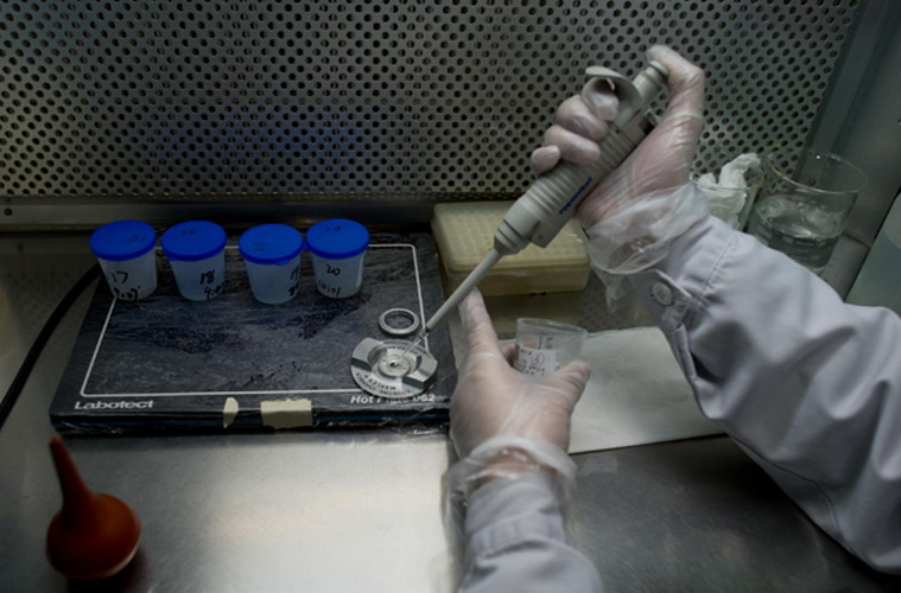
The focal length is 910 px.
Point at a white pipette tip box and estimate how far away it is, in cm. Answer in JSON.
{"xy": [512, 269], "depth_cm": 79.0}
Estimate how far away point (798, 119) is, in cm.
83.2
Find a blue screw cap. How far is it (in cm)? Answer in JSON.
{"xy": [122, 240], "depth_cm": 74.0}
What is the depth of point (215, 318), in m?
0.749
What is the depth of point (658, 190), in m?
0.674
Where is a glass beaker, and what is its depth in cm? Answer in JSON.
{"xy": [805, 204], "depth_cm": 84.0}
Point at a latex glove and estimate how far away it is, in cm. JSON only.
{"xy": [642, 176], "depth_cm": 67.8}
